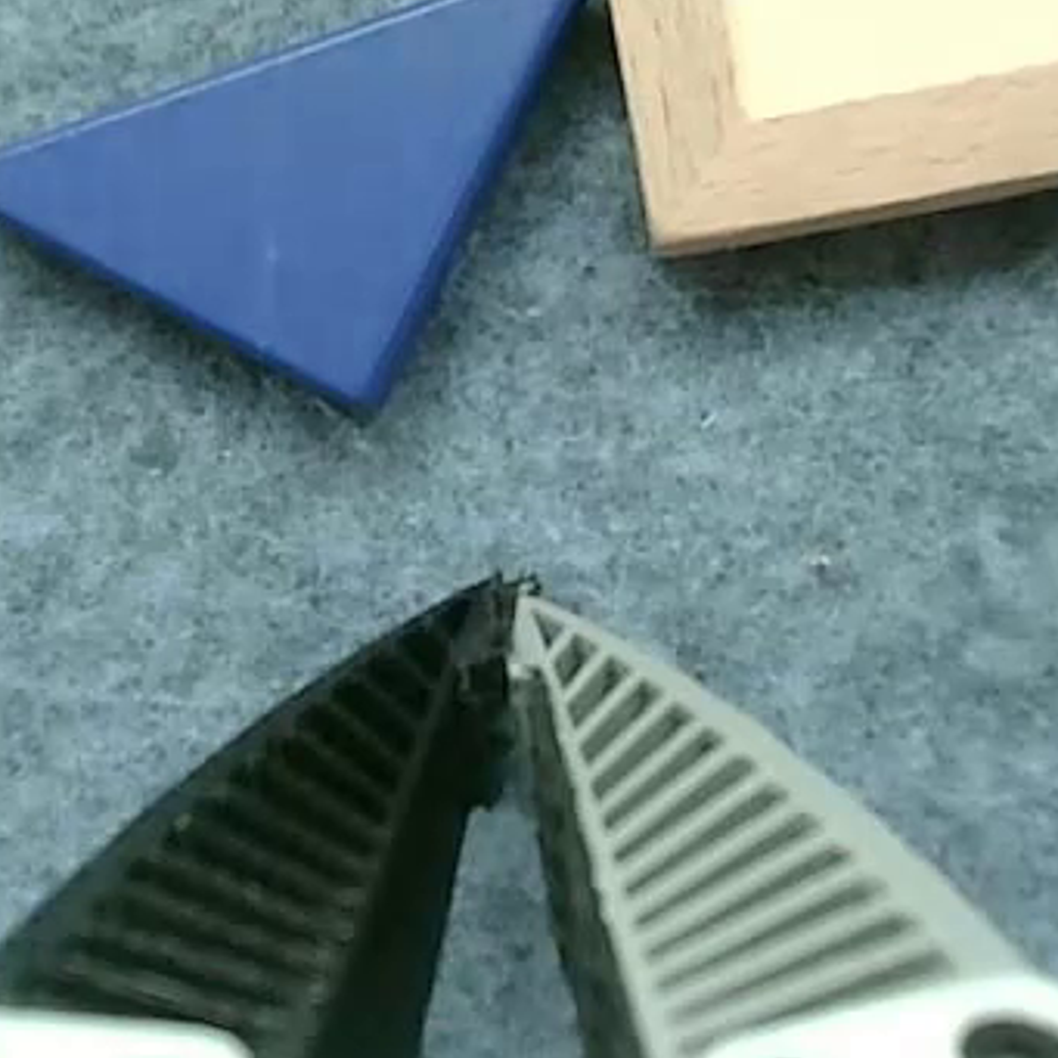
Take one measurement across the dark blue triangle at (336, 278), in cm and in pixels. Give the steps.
Real size ≈ 3.3 cm
Opposite edges: (260, 59), (380, 401)
Size in the image = √((380 − 260)² + (401 − 59)²) = 362 px
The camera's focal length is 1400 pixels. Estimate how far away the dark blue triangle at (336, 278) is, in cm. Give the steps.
Distance = focal length × real size / size in the image = 1400 × 3.3 / 362 = 12.8 cm
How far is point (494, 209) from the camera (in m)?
0.136
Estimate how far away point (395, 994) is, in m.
0.097
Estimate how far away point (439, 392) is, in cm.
13.6
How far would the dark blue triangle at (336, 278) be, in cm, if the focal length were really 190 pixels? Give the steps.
Distance = focal length × real size / size in the image = 190 × 3.3 / 362 = 1.7 cm
